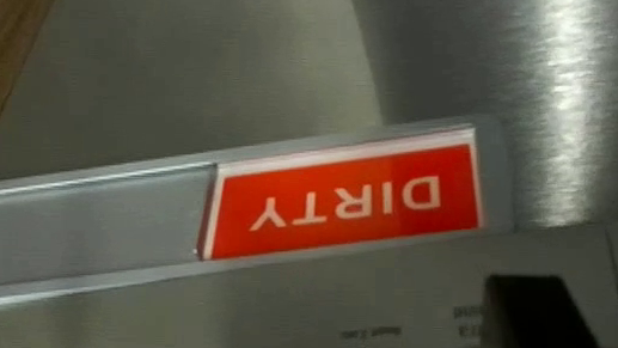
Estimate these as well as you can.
Q1. So how far away from us is the red DIRTY sign at 343,196 in this picture?
A1. 251 mm

Q2. Please compare the surface at 358,16 and the surface at 191,303 and say which is nearer to the camera.
A2. The surface at 191,303

Q3. Of the surface at 150,345 and the surface at 292,90, which is a longer way from the camera?
A3. The surface at 292,90

Q4. How far back from the lens is the surface at 348,139?
A4. 269 mm

Q5. Tell me if the surface at 191,162 is nearer to the camera than 170 mm. Return a boolean.
A5. False

Q6. At what distance from the camera does the surface at 173,270 appear?
A6. 239 mm

